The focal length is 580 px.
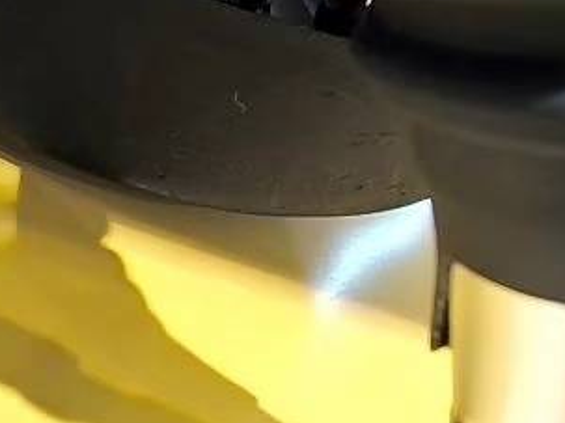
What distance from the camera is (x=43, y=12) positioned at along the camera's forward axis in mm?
103

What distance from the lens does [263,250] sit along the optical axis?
0.491ft

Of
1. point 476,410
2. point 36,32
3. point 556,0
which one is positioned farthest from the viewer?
point 36,32

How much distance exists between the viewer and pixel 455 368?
80 mm

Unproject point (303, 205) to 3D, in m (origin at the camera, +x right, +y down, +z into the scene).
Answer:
(0.004, -0.001, 0.131)

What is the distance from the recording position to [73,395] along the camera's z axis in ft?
0.33

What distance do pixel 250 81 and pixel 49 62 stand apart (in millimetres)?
40

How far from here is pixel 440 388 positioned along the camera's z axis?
14.9 centimetres

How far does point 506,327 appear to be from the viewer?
71mm

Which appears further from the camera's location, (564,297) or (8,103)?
(8,103)

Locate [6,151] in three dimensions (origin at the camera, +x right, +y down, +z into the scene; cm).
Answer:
(-6.5, -1.4, 12.8)

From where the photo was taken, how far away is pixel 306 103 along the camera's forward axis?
0.382 feet

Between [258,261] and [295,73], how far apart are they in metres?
0.05

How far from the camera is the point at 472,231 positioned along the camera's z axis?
6.8cm

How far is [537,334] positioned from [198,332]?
0.07 m

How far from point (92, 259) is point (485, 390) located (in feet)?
0.27

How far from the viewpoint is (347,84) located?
11.7 centimetres

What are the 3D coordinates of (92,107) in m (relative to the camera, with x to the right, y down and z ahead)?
(-0.038, -0.021, 0.112)

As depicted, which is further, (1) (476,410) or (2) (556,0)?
(1) (476,410)

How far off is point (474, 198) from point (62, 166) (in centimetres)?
8.7

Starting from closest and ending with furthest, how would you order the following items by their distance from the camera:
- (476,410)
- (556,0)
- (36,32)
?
(556,0)
(476,410)
(36,32)

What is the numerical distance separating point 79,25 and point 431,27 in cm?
7.0

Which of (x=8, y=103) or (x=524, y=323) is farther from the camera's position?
(x=8, y=103)
